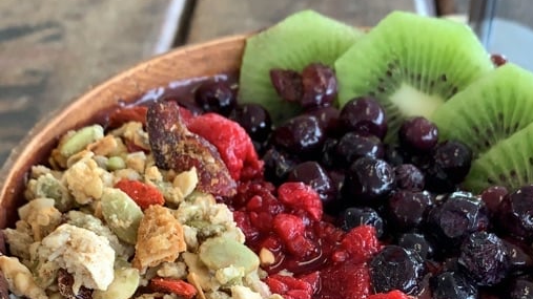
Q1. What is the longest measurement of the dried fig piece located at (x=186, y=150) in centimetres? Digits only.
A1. 2.6

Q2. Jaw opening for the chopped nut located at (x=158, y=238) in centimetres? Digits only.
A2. 1.0

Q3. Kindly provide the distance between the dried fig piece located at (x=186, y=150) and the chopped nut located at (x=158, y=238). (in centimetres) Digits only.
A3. 3.0

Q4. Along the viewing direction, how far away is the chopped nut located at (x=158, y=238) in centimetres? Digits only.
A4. 22.8

